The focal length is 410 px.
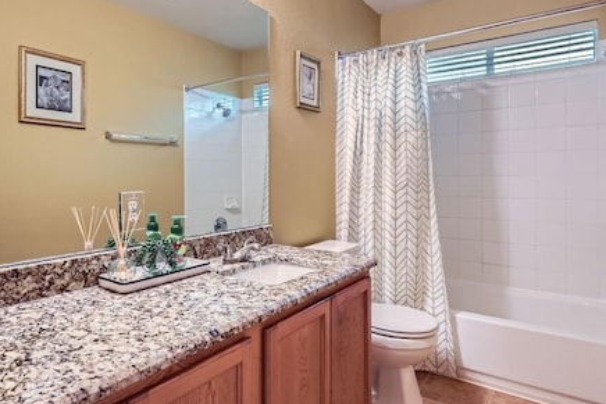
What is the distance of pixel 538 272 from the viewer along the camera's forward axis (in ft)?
9.38

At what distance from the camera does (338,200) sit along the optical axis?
2.53 meters

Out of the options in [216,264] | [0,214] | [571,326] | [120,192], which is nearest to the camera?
[0,214]

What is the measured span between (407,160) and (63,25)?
1.82 meters

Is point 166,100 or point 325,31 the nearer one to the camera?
point 166,100

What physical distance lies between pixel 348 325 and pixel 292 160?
3.15 feet

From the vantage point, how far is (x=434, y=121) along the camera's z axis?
3138 mm

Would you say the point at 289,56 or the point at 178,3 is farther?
the point at 289,56

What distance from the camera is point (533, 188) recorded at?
2.84 meters

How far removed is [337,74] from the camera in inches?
98.7

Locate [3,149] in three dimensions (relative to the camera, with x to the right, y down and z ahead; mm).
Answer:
(-813, -143, 1022)

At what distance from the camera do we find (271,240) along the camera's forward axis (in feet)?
6.79

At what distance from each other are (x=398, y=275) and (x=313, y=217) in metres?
0.60

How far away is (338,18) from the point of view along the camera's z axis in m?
2.54

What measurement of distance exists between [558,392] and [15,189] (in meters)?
2.50

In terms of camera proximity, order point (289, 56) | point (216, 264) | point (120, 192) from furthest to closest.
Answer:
1. point (289, 56)
2. point (216, 264)
3. point (120, 192)

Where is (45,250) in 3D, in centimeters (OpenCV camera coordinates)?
(-75, 14, 112)

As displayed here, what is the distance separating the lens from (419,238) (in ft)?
7.88

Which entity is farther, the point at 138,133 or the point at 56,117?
the point at 138,133

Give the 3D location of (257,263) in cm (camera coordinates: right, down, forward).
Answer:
(-19, 25, 168)

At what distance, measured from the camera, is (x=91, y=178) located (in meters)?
1.23

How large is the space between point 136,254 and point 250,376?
55 centimetres

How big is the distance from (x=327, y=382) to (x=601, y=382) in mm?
1467
